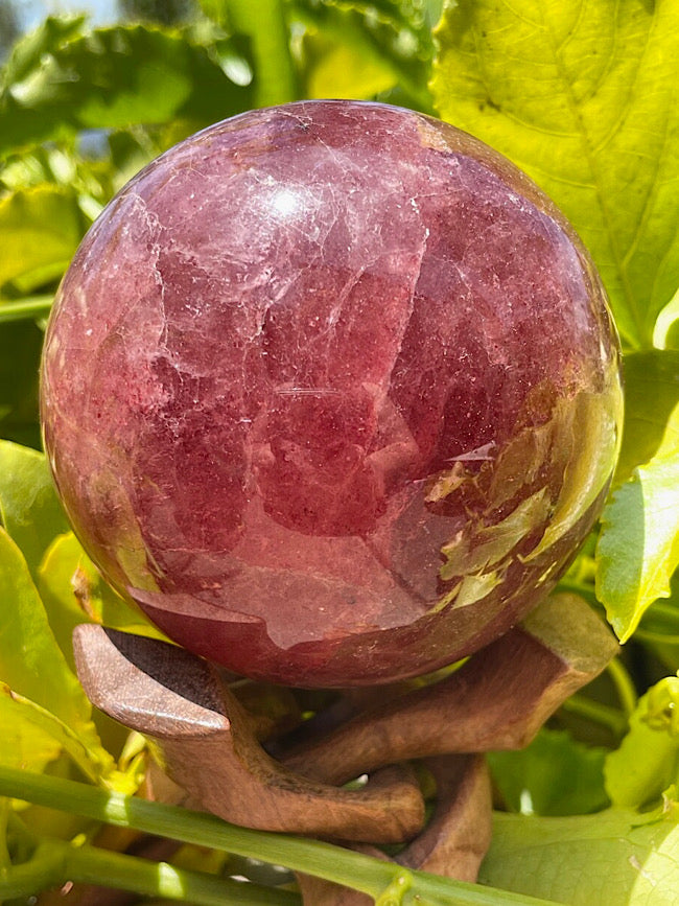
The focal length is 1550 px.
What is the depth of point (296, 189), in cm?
24.9
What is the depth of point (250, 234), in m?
0.24
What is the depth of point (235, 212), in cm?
24.7
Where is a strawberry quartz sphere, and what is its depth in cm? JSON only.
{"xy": [330, 394], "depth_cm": 23.7}
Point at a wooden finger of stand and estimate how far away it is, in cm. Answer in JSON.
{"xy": [231, 747], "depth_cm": 26.6}
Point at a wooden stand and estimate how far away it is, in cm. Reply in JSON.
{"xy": [354, 745], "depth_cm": 29.5}
